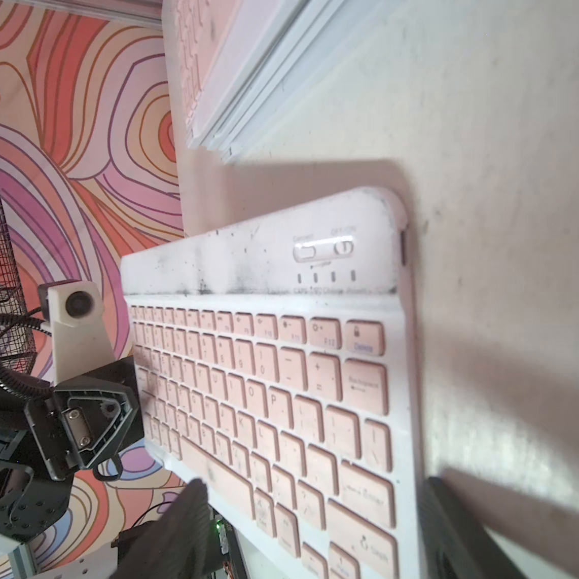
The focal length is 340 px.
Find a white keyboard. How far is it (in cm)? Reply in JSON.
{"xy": [273, 320], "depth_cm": 13.9}
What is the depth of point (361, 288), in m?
0.10
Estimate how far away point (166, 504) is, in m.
0.79
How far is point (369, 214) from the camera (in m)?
0.10
